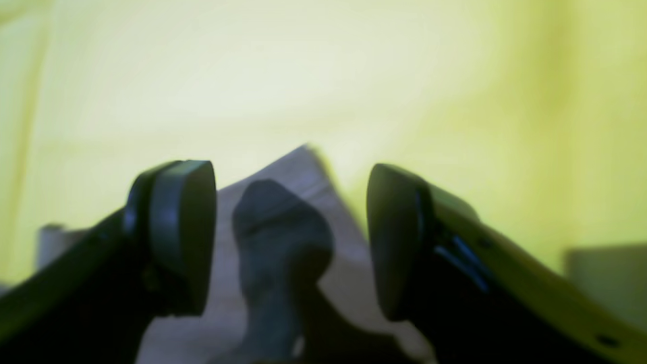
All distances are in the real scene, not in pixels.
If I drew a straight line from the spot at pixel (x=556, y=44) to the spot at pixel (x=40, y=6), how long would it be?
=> Around 258 millimeters
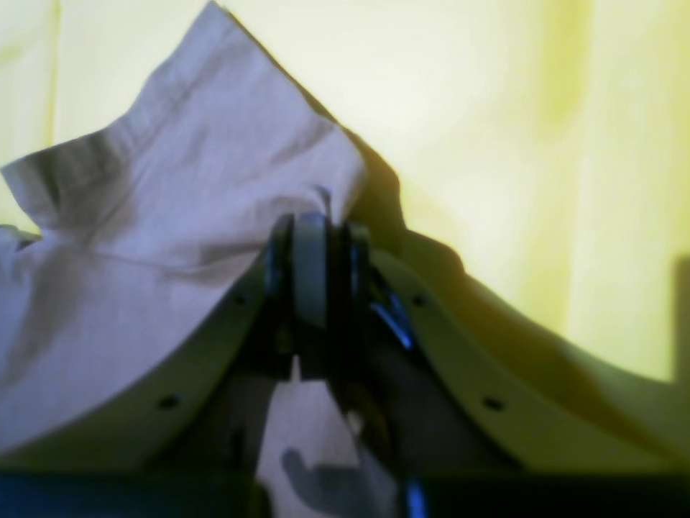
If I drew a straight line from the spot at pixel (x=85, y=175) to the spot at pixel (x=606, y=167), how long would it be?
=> Around 192 millimeters
